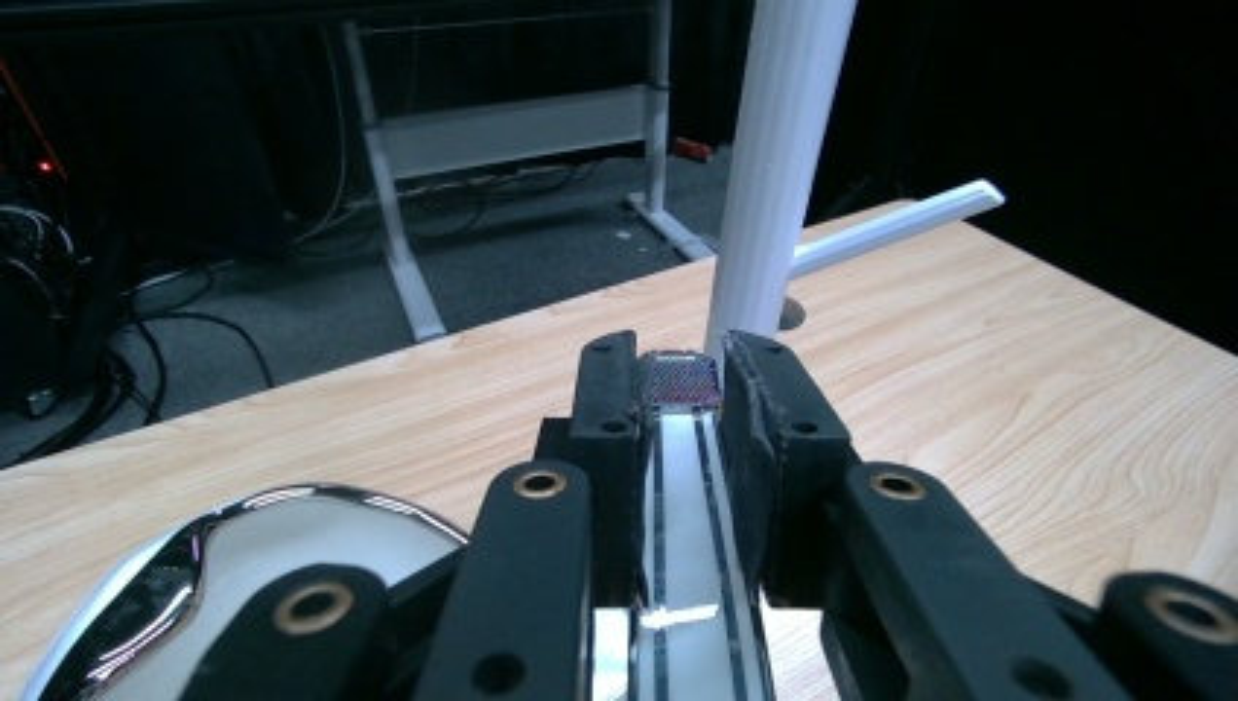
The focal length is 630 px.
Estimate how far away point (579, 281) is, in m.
1.621
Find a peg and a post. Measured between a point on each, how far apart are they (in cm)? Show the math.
Peg: pixel (897, 220), depth ≈ 14.9 cm
Post: pixel (775, 162), depth ≈ 14.2 cm
Difference in the image plane ≈ 3.3 cm
Depth difference = 14.9 - 14.2 = 0.7 cm
Total distance = √(difference in the image plane² + depth difference²) = √(3.3² + 0.7²) = 3.4 cm
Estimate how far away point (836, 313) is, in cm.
46.6
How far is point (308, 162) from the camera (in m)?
1.638
